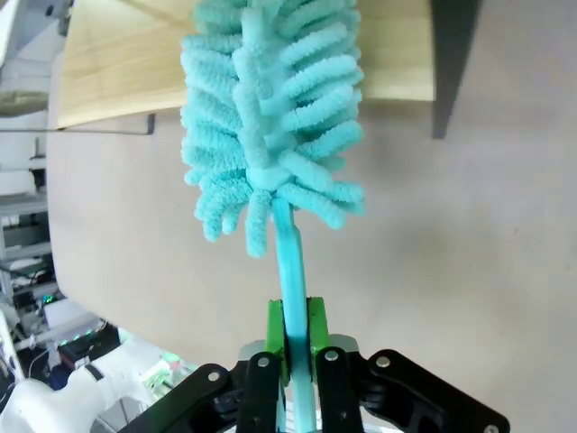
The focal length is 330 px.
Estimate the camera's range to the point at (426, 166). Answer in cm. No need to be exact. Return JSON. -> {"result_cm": 28}
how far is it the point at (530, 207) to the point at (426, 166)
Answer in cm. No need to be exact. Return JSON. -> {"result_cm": 11}
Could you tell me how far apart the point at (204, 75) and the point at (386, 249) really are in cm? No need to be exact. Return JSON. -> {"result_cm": 26}
